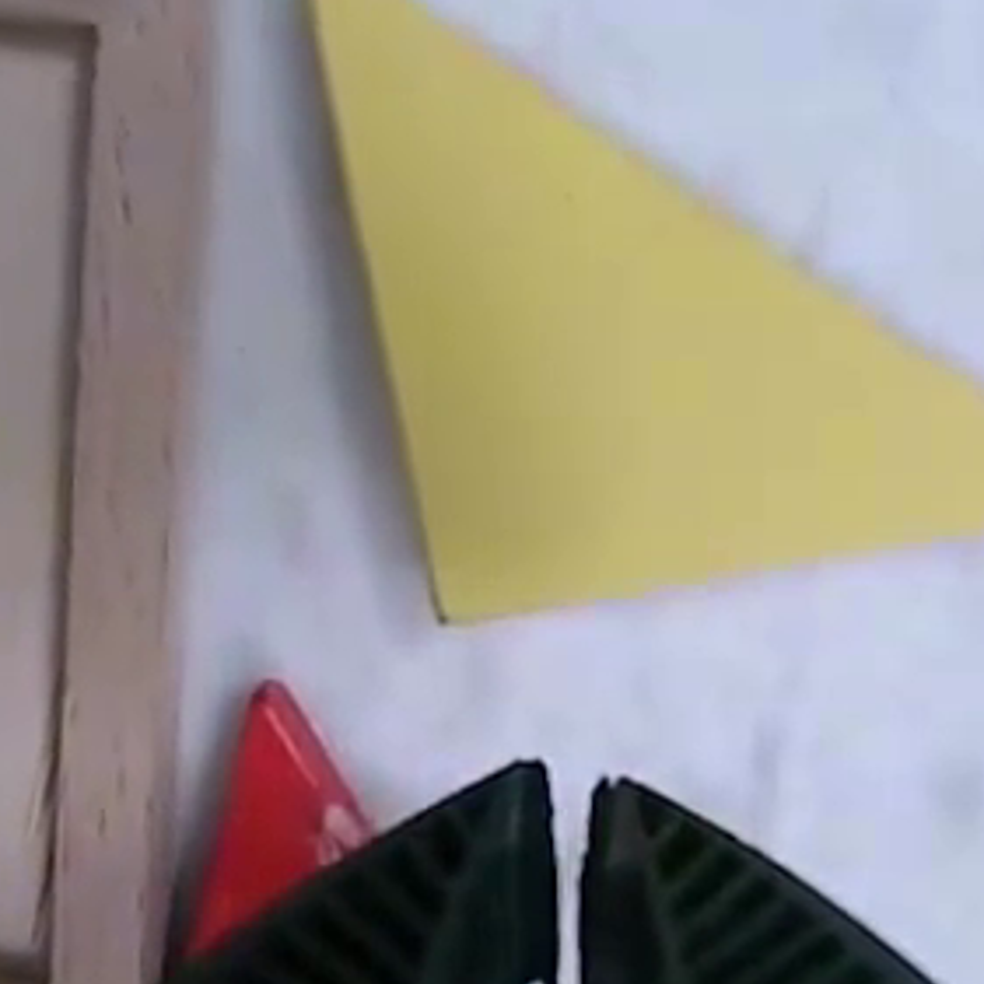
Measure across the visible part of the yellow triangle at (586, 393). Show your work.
Actual size ≈ 4.9 cm
Opposite edges: (437, 613), (715, 205)
Apparent size = √((715 − 437)² + (613 − 205)²) = 494 px
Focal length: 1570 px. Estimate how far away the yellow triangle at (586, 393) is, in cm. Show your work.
Depth = focal length × actual size ÷ apparent size = 1570 × 4.9 ÷ 494 = 15.6 cm
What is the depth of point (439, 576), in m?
0.159
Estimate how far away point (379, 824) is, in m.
0.172
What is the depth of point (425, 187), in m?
0.154
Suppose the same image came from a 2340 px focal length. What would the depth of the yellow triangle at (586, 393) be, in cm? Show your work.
Depth = focal length × actual size ÷ apparent size = 2340 × 4.9 ÷ 494 = 23.2 cm
